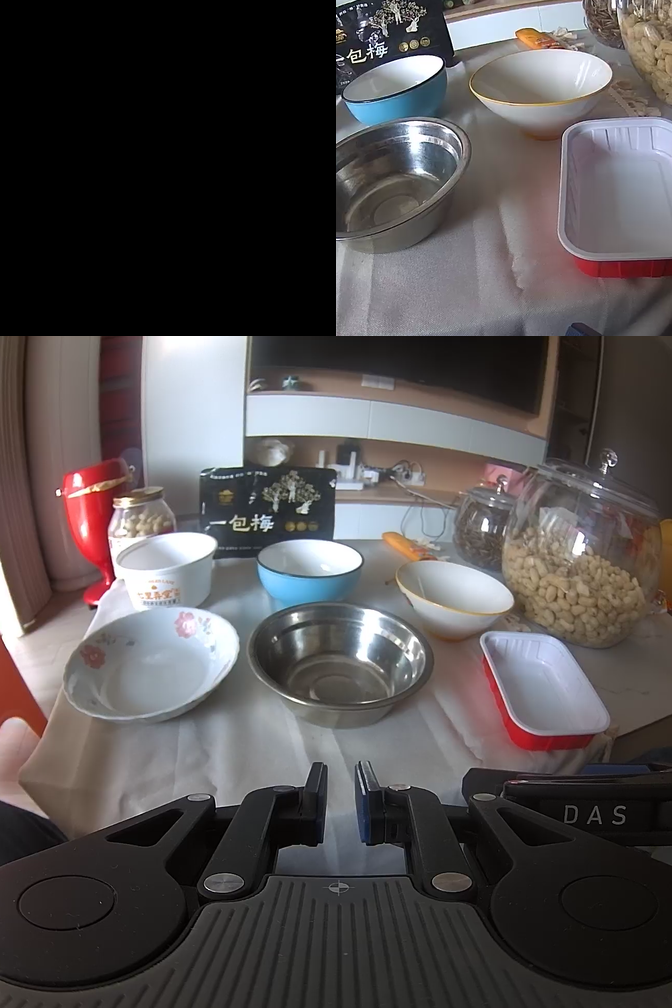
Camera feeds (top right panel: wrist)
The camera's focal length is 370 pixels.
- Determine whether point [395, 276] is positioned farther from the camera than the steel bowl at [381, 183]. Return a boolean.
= False
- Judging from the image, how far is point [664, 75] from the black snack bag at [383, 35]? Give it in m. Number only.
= 0.460
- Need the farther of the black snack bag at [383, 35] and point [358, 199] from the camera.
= black snack bag at [383, 35]
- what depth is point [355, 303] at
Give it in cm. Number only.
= 26.5
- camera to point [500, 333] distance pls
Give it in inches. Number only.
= 9.6
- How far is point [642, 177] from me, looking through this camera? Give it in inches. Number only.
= 13.2
